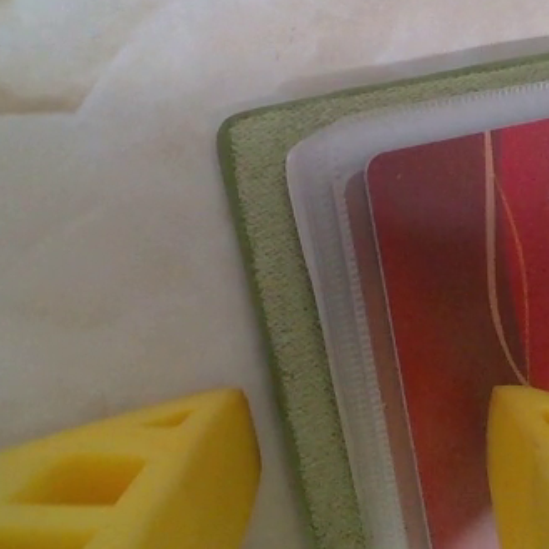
(1) Given the wrist camera frame, should the end effector be moved up or down to point directly at the red card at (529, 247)?
Solution: up
(2) how far ahead along the gripper direction is the red card
(in cm)
Solution: 1.7
(3) State the lateral offset of the red card with respect to the gripper tips. (in cm) Use signs: + is right.
Solution: 2.5
